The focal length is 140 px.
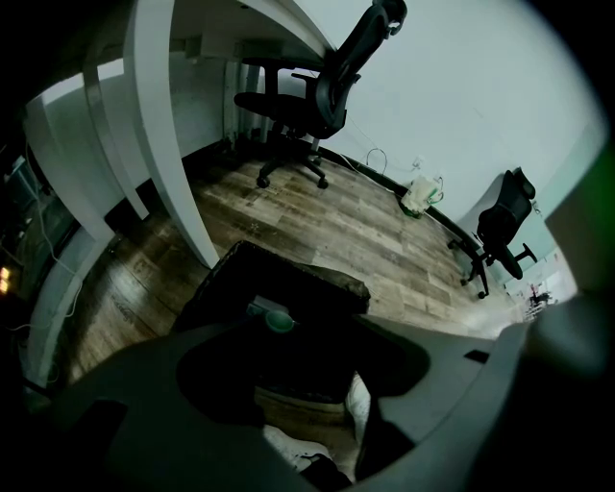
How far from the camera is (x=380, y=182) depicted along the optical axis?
1.262 m

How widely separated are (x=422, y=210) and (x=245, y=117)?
1.625 meters

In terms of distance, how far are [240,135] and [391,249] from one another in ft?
4.446

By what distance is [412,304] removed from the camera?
61.7 centimetres

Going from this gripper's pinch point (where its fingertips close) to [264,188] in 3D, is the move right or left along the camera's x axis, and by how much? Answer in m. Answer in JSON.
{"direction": "left", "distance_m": 0.254}

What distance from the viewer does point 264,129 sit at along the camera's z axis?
110.6 cm

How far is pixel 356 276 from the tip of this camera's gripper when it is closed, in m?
0.565

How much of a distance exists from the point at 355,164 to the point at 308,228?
3.113 feet

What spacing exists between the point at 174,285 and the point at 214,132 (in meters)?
1.031

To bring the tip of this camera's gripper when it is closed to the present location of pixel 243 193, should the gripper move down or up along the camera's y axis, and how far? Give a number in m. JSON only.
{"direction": "up", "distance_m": 0.334}

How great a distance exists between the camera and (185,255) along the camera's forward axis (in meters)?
0.466

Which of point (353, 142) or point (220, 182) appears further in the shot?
point (353, 142)

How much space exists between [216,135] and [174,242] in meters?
0.857

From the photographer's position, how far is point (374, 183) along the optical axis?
1.261 m

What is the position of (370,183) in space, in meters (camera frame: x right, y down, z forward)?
(0.592, -0.580, 1.239)

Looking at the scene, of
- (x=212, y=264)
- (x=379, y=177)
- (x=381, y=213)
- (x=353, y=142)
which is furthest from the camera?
(x=379, y=177)

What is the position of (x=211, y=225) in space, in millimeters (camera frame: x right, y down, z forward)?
(-422, -87, 577)

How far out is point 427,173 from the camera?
1.037m

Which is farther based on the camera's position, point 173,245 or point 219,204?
point 219,204

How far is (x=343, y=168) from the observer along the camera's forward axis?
125.0cm

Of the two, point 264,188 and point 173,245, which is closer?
point 173,245

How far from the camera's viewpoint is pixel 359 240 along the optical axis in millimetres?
761

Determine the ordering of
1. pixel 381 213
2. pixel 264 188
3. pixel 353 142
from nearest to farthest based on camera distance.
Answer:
1. pixel 264 188
2. pixel 381 213
3. pixel 353 142

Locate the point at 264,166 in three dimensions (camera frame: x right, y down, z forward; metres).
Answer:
(-0.245, -0.454, 0.766)

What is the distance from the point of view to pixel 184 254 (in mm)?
466

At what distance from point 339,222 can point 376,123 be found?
94.4 centimetres

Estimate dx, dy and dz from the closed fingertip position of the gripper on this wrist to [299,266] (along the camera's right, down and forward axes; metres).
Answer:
(-0.021, -0.016, 0.135)
